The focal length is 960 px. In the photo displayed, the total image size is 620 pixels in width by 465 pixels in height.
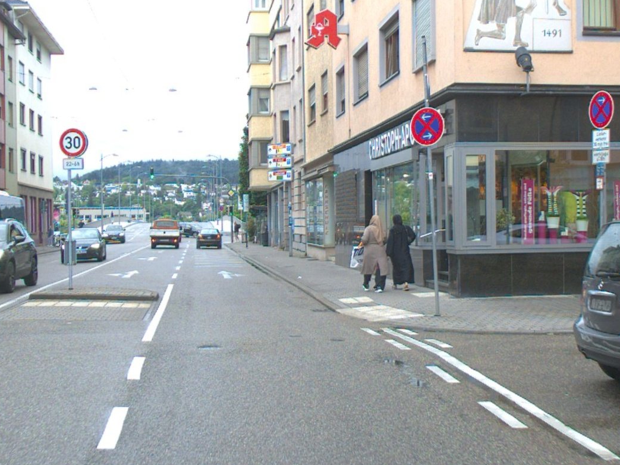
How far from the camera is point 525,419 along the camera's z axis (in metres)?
7.40

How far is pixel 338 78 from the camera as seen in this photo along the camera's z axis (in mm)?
32781

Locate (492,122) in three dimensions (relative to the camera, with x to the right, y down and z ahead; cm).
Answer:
(344, -197, 1797)

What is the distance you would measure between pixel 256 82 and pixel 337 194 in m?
29.7

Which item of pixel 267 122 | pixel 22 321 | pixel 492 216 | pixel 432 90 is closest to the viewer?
pixel 22 321

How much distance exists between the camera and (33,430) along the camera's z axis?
719cm

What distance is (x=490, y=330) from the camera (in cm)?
1376

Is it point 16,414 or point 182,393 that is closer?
point 16,414

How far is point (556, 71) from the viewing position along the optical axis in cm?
1815

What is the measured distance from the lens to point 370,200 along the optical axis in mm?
27757

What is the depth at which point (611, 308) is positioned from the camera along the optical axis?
27.1 ft

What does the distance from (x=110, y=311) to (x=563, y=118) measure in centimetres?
907

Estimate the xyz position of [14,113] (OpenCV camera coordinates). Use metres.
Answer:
(-19.92, -7.62, 65.17)

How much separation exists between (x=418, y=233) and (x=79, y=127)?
7.52 m

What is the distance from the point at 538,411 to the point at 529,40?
11652mm

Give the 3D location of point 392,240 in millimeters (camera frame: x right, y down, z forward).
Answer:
(1732, 158, 20245)

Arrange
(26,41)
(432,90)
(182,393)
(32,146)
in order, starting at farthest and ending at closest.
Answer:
(32,146), (26,41), (432,90), (182,393)

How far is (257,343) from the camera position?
12.0 m

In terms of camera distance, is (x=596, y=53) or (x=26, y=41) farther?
(x=26, y=41)

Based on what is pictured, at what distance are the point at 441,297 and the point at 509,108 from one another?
3619 millimetres

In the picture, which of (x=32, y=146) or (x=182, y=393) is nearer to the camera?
(x=182, y=393)

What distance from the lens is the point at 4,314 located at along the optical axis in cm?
1571

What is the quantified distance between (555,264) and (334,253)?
18795 millimetres
